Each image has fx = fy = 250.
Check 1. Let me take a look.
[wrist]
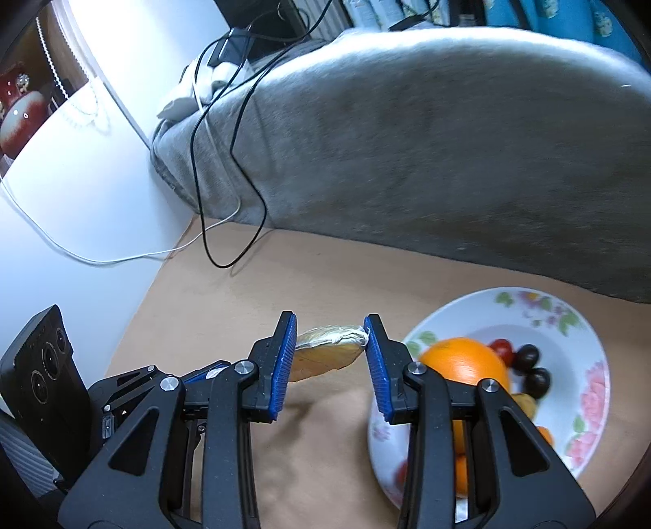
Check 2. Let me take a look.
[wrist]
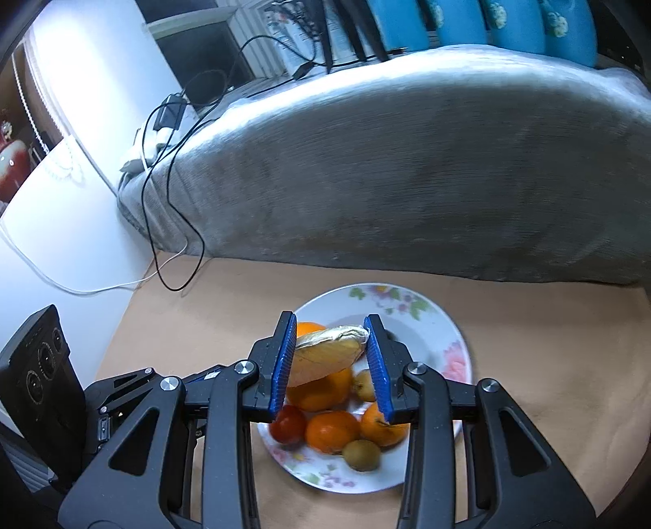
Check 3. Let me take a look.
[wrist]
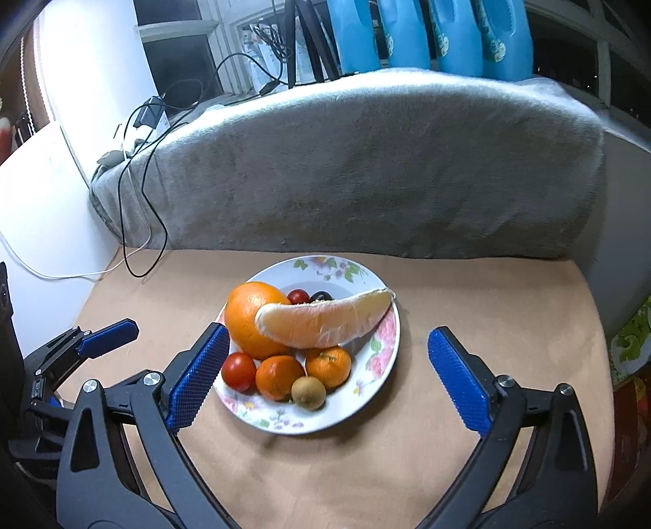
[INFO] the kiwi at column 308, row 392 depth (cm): 15.8
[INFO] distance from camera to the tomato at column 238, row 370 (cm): 17.5
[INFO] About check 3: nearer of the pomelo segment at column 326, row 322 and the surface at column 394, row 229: pomelo segment at column 326, row 322
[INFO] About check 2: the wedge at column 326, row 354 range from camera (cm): 11.5
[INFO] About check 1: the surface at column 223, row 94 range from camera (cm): 20.4
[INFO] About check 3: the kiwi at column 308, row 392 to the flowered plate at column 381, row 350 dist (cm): 6.4
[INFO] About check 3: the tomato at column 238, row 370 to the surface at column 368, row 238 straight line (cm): 18.9
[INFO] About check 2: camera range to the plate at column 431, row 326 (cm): 17.8
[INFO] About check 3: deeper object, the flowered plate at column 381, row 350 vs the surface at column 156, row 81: surface at column 156, row 81
